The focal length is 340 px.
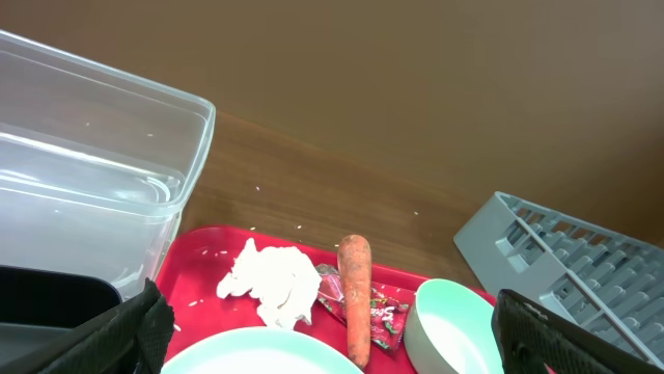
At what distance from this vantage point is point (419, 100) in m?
0.609

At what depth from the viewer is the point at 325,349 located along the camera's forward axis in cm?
25.8

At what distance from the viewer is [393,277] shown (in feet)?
1.270

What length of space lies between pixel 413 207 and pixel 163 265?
0.424 metres

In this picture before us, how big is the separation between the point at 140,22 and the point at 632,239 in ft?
3.095

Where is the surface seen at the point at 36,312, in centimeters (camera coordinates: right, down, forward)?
(-18.3, 7.7, 20.6)

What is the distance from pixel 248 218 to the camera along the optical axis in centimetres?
38.4

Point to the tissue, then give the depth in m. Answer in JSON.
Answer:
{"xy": [272, 281], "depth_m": 0.283}

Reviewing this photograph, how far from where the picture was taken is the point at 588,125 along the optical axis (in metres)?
0.674

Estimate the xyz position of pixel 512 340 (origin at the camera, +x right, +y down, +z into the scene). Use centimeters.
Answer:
(4.6, 3.9, 8.5)

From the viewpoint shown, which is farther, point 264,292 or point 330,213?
point 330,213

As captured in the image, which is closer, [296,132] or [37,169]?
[37,169]

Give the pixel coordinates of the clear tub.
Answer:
(93, 187)

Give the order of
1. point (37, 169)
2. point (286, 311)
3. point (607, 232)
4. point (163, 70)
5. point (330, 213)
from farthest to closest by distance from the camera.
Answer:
point (607, 232)
point (163, 70)
point (330, 213)
point (37, 169)
point (286, 311)

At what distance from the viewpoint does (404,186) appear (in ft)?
2.133

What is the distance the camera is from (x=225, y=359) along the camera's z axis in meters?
0.233

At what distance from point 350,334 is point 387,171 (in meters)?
0.428

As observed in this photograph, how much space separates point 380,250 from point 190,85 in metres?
0.404

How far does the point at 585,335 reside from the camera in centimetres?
6.6

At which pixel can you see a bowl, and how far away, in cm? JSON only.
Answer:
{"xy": [454, 335], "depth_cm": 35.6}
